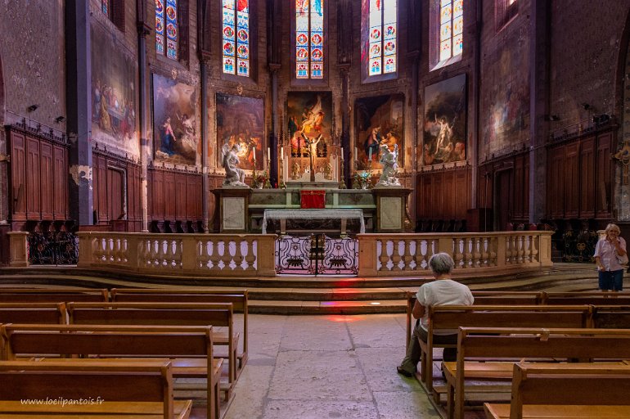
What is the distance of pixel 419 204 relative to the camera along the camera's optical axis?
82.5 feet

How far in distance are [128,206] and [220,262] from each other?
1293 centimetres

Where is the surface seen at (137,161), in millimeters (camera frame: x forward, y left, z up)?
(20891, 8397, 2269)

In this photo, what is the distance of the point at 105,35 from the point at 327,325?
1671cm

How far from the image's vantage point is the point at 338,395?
157 inches

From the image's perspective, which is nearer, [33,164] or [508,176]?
[33,164]

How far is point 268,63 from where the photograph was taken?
2689 cm

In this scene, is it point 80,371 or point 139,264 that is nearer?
point 80,371

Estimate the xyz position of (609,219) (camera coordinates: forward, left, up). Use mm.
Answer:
(12500, -8343, -290)

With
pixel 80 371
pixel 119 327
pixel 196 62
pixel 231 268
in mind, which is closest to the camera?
pixel 80 371

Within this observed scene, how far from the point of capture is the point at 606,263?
7.35 meters

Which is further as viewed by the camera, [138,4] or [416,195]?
[416,195]

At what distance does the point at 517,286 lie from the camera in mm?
8711

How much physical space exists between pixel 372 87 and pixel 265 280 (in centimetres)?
2042

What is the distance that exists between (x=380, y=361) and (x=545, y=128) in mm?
14401

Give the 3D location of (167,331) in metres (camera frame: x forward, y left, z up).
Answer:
(3.10, 1.04, -0.86)

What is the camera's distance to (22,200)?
13.3m

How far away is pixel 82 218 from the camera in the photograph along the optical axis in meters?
16.0

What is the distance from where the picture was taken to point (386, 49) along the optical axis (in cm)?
2638

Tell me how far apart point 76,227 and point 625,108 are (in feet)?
57.0

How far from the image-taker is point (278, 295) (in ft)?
26.4

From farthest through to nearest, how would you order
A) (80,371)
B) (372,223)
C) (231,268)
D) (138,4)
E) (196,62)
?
(196,62), (138,4), (372,223), (231,268), (80,371)

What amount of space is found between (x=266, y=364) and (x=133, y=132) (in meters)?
18.4
